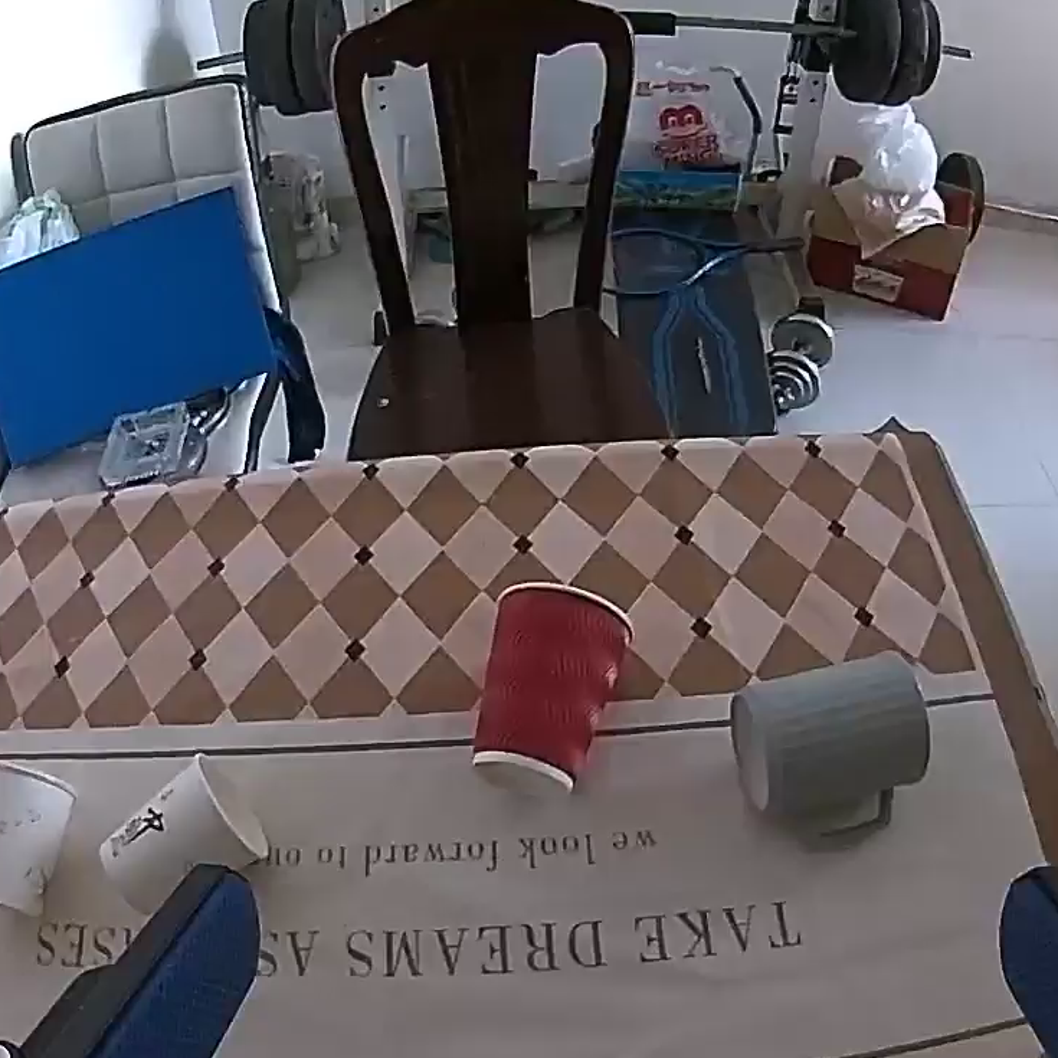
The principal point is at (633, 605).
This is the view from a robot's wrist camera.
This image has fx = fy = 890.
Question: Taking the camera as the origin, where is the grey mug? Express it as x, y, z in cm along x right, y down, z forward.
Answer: (11.7, 7.1, 50.0)

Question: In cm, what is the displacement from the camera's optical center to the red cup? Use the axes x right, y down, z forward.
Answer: (-4.6, 3.9, 52.6)

